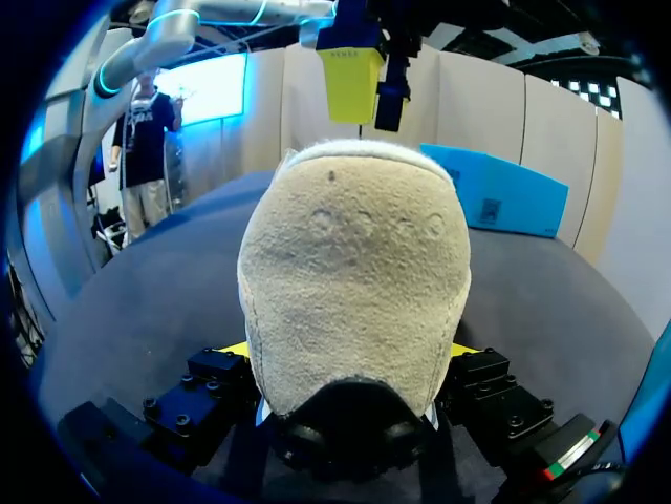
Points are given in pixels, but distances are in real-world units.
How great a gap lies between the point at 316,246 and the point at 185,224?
417mm

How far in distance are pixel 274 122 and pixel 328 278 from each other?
2134 millimetres

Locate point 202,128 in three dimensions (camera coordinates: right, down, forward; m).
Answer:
(-1.429, -1.264, 1.521)

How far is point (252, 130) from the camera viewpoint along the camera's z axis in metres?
1.660

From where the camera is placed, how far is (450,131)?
4.889 feet

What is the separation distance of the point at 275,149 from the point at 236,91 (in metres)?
0.715

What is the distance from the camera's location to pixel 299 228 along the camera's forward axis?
0.184 ft

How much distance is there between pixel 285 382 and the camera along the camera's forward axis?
0.187ft

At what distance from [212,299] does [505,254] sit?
38.8 centimetres

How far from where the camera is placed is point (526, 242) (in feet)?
1.098

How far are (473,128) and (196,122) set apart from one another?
2440mm

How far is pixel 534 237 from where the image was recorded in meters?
0.361

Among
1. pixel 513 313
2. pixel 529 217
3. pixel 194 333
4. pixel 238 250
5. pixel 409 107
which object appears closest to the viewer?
pixel 194 333

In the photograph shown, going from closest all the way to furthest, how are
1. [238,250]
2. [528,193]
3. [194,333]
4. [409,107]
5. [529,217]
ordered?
[194,333], [238,250], [528,193], [529,217], [409,107]

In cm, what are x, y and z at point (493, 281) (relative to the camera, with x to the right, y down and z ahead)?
(16.9, 2.8, 21.9)

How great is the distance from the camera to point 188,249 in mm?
251

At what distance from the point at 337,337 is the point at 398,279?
2.2 centimetres

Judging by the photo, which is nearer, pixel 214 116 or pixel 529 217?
pixel 529 217

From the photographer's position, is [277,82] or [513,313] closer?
[513,313]

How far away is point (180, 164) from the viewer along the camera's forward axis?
1706mm

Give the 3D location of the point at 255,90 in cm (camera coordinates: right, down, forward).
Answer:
(-85.5, -152.0, 144.1)

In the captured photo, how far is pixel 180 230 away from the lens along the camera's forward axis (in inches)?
12.15

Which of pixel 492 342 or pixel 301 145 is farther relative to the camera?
pixel 301 145
